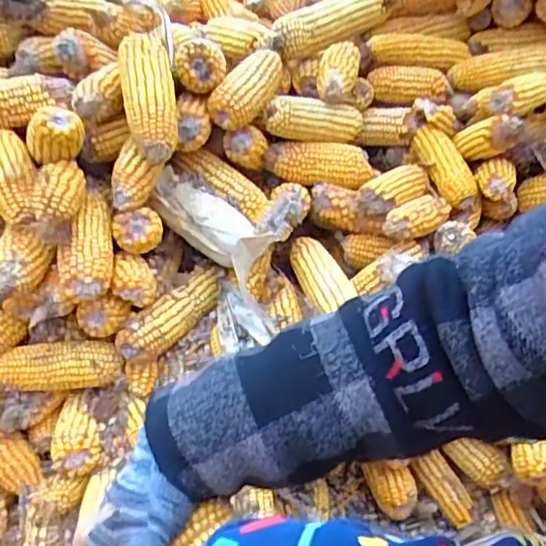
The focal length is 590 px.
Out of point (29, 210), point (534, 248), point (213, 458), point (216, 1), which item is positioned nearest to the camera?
point (534, 248)

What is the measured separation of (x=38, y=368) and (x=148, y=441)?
329mm

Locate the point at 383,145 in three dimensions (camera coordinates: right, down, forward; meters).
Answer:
(0.149, -0.172, 0.812)

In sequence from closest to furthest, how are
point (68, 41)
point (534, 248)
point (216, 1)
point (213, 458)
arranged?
1. point (534, 248)
2. point (213, 458)
3. point (68, 41)
4. point (216, 1)

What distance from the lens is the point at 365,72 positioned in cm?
78.4

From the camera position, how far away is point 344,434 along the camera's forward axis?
0.352 m

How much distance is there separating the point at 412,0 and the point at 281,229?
1.170ft

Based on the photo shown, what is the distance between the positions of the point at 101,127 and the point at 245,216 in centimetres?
19.1

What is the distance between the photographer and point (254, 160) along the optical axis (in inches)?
28.55

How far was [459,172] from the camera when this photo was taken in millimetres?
750

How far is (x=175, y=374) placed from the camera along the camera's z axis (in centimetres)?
68.1

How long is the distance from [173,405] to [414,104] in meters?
0.575

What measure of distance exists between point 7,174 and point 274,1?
23.28 inches

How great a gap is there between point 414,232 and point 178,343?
314 millimetres

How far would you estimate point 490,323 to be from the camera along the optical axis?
0.309 meters

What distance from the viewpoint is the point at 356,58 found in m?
0.776

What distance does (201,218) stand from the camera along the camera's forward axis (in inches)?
26.84

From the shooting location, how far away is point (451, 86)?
2.579ft

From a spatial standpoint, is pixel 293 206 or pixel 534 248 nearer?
pixel 534 248

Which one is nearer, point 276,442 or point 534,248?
point 534,248

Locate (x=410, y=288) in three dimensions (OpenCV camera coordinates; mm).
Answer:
(82, 9, 355)

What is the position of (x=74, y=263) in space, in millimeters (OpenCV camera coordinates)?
(-199, -10, 592)
